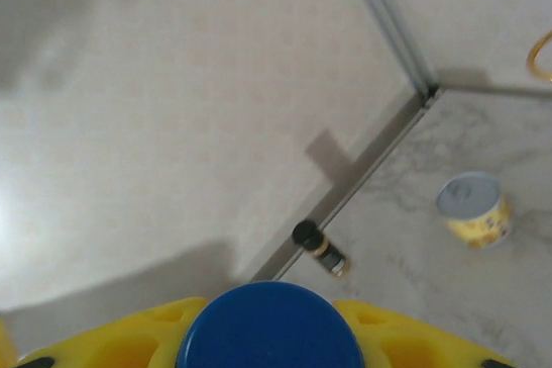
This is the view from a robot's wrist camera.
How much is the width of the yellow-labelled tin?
about 6.9 centimetres
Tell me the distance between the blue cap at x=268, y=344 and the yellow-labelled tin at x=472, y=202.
about 47.8 centimetres
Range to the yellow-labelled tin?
about 47.3 centimetres
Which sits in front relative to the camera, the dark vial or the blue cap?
the blue cap
